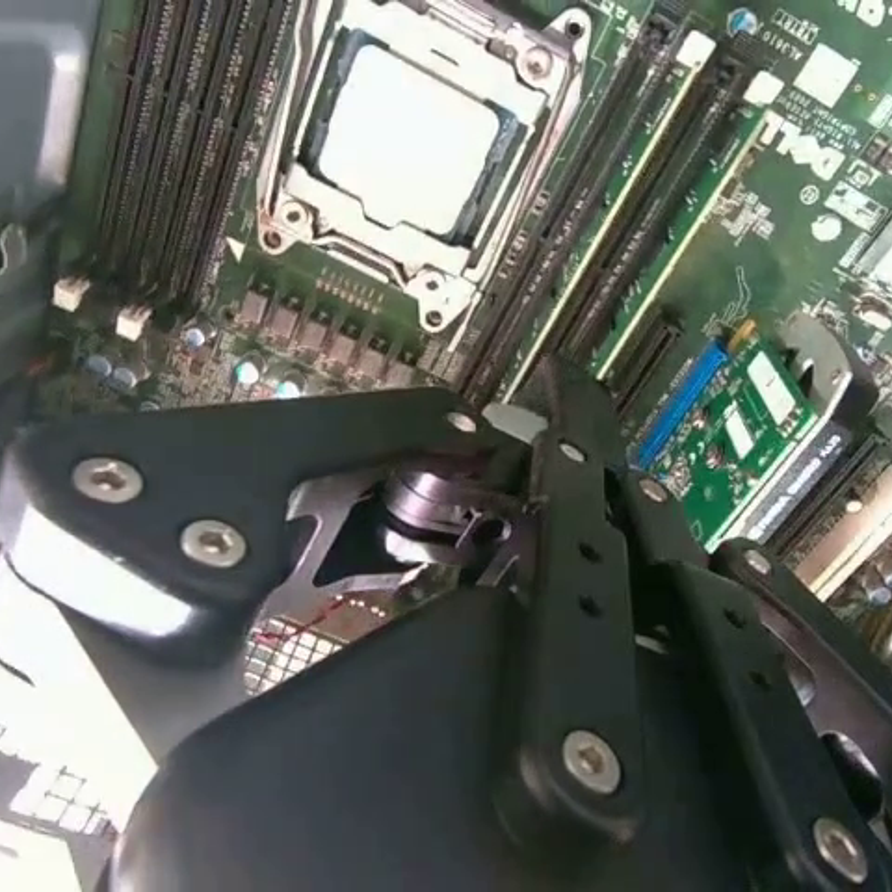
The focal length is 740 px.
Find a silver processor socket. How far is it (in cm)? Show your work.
Location: (413, 140)
Edges: (278, 109), (540, 179)
Span in pixels = sqrt((540 - 278)^2 + (179 - 109)^2) = 271 px
Physical span: about 7.8 cm
Distance from the camera = focal length * physical span / span in pixels = 740 * 7.8 / 271 = 21.3 cm
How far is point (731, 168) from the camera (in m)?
0.19
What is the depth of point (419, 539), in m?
0.11
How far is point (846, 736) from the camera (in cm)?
10.3
